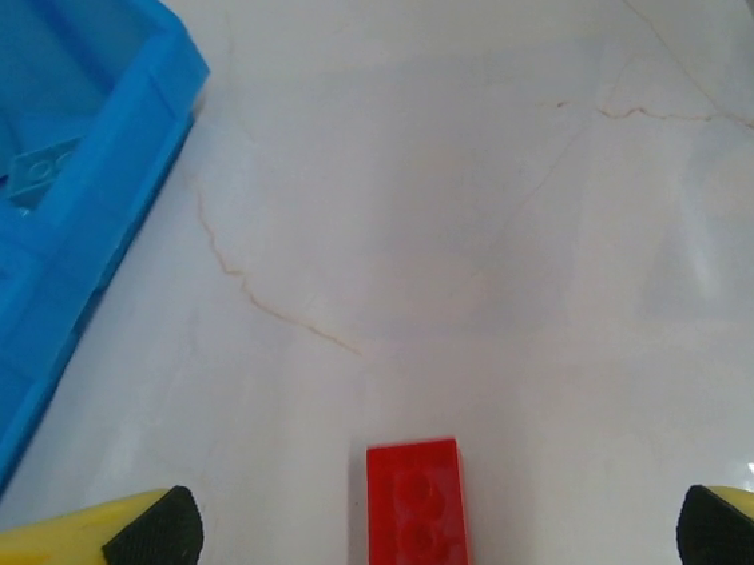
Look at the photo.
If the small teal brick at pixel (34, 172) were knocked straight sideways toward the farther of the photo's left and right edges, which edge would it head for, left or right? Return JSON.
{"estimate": "right"}
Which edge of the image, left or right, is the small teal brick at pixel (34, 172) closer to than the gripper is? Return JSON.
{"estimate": "left"}
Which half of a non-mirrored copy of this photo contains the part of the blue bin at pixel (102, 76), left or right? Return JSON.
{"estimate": "left"}
